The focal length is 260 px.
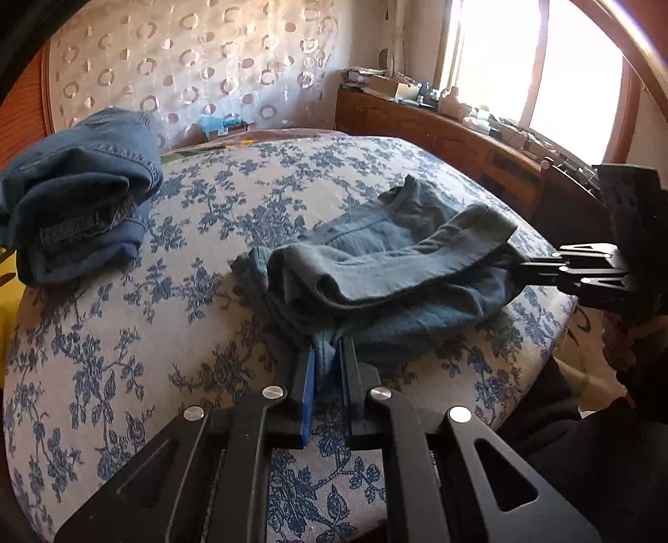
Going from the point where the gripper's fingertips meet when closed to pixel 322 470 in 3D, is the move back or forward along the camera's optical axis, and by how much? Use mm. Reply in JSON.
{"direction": "back", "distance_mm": 28}

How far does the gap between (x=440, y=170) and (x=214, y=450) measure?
47.8 cm

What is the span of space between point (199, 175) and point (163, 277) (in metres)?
0.188

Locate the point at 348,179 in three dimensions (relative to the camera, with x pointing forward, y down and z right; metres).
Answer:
(0.309, -0.129, 0.027)

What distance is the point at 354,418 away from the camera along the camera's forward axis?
0.071m

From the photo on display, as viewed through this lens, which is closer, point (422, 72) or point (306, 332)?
point (306, 332)

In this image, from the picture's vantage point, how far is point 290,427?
0.067 meters

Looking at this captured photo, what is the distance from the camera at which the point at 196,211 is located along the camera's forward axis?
9.18 inches

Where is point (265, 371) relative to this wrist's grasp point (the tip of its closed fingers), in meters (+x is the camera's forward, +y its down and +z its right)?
(0.005, 0.016, -0.035)

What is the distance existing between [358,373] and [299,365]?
23 mm

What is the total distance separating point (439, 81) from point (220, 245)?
2195 mm

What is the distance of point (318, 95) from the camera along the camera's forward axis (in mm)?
1813

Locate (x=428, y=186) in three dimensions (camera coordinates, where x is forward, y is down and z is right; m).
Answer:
(0.257, -0.105, 0.111)

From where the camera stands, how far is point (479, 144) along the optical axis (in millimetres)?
1094

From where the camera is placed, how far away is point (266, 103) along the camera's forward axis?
5.552 ft

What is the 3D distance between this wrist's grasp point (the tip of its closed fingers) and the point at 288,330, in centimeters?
2.5

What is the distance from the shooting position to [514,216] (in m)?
0.324

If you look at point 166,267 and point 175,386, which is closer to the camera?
point 175,386

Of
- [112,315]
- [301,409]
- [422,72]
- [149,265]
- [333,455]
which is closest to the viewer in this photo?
[301,409]

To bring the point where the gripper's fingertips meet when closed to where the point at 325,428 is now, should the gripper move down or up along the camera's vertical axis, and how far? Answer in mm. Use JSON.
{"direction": "down", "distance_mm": 41}

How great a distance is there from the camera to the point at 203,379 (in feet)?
0.416

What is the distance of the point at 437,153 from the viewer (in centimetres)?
136.1

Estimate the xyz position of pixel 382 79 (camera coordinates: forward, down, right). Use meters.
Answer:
(1.496, -1.548, 0.416)

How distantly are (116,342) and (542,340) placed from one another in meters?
0.335

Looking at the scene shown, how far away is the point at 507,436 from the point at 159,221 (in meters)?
0.346

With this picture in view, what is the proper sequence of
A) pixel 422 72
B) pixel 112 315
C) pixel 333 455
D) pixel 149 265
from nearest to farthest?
1. pixel 333 455
2. pixel 112 315
3. pixel 149 265
4. pixel 422 72
